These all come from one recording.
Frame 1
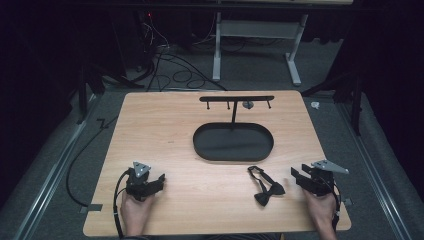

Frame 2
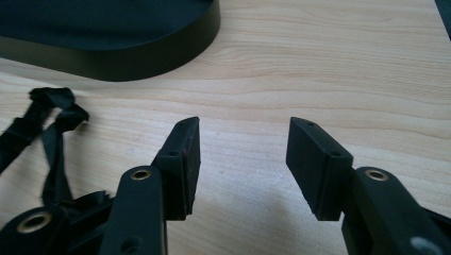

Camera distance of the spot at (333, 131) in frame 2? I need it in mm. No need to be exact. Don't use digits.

One hundred forty-four millimetres

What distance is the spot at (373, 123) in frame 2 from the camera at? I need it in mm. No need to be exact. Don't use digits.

One hundred forty-five millimetres

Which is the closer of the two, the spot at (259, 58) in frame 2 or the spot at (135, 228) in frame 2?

The spot at (135, 228) in frame 2

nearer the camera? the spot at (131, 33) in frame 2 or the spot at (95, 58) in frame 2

The spot at (95, 58) in frame 2

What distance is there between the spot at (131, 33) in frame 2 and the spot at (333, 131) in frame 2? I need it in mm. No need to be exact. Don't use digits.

One hundred ninety-four millimetres

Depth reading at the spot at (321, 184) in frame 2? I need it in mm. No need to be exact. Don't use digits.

Seventy-three millimetres

